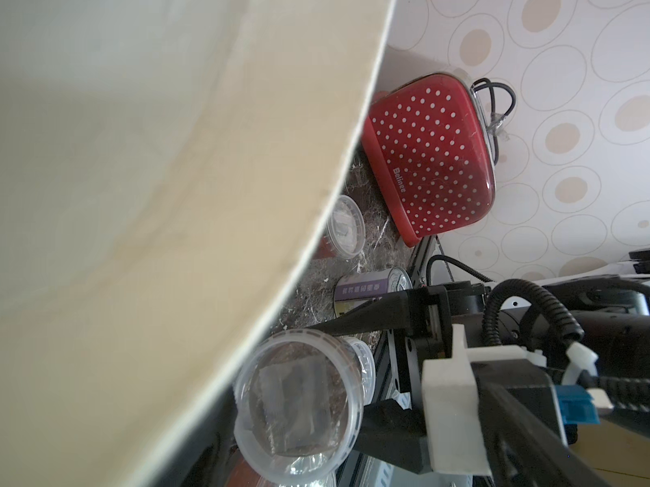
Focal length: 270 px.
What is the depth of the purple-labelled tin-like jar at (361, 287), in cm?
35.4
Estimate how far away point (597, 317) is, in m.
0.160
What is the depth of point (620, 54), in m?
0.477
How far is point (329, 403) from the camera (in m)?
0.139
